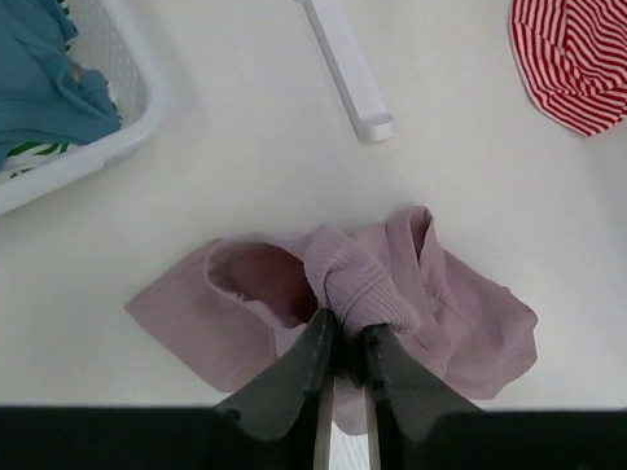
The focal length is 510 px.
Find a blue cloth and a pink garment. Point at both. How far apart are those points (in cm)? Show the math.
Blue cloth: pixel (13, 91), depth ≈ 34.7 cm
Pink garment: pixel (235, 303), depth ≈ 39.6 cm
Gap in the image plane ≈ 20.9 cm
Depth gap = 39.6 - 34.7 = 4.9 cm
Straight-line distance = √(gap in the image plane² + depth gap²) = √(20.9² + 4.9²) = 21.5 cm
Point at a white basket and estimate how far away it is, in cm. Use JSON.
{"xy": [112, 45], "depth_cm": 35.8}
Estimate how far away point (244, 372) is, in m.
0.396
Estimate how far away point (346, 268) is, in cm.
14.1
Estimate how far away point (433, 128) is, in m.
0.488
